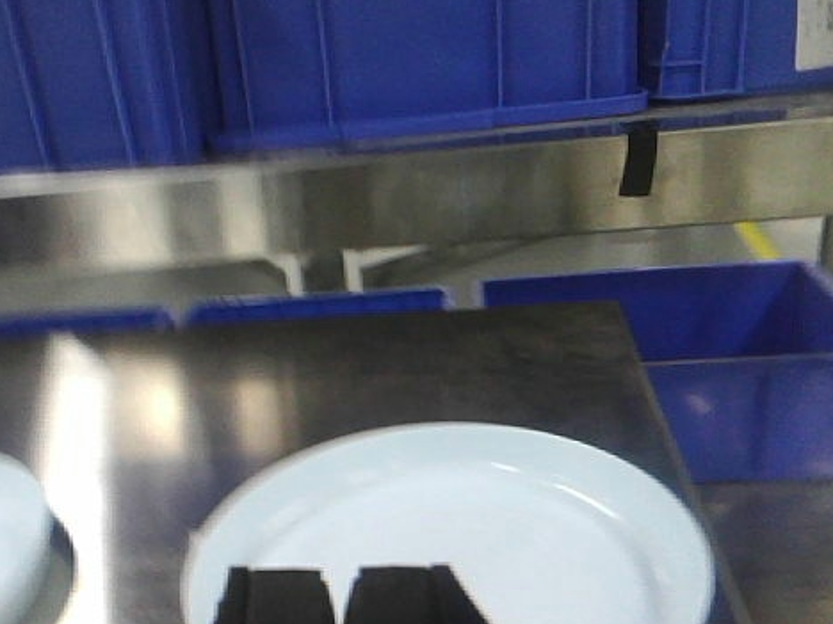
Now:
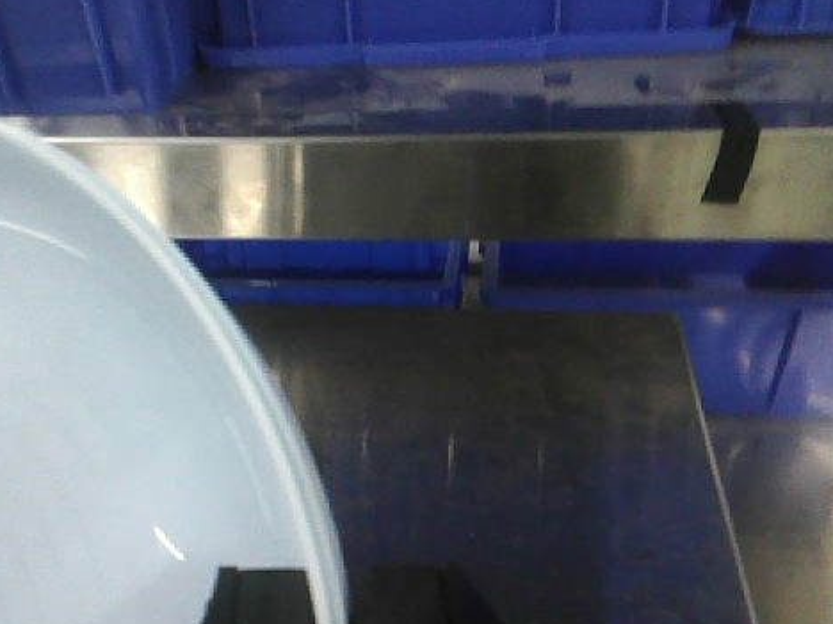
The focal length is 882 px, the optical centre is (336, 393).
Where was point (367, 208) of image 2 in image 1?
[346, 223]
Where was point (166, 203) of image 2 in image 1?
[174, 231]
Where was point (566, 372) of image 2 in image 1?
[522, 342]
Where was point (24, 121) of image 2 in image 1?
[63, 188]
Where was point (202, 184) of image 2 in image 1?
[205, 212]
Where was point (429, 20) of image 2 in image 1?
[397, 103]
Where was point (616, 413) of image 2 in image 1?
[563, 362]
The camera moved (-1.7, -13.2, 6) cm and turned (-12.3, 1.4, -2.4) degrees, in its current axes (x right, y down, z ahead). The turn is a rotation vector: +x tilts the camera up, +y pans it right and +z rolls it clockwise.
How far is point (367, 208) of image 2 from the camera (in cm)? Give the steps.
In image 1: (346, 223)
Lens distortion: small
Corrected for the turn = (346, 223) rotated by (12.3, -1.4, 2.4) degrees = (336, 15)
Disparity in y = 15 - 208 = -193 px
Pixels from centre = 15 - 393 = -378 px
Depth = (focal length * move down - pixels from centre * move ahead) / disparity = (882 * (-13.2) - (-378) * 6) / (-193) = (-11642.4 - (-2268)) / (-193) = -9374.4 / (-193) = 48.6 cm
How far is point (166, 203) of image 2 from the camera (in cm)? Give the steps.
In image 1: (174, 231)
Lens distortion: small
Corrected for the turn = (174, 231) rotated by (12.3, -1.4, 2.4) degrees = (151, 15)
Disparity in y = 15 - 203 = -188 px
Pixels from centre = 15 - 393 = -378 px
Depth = (focal length * move down - pixels from centre * move ahead) / disparity = (882 * (-13.2) - (-378) * 6) / (-188) = (-11642.4 - (-2268)) / (-188) = -9374.4 / (-188) = 49.9 cm
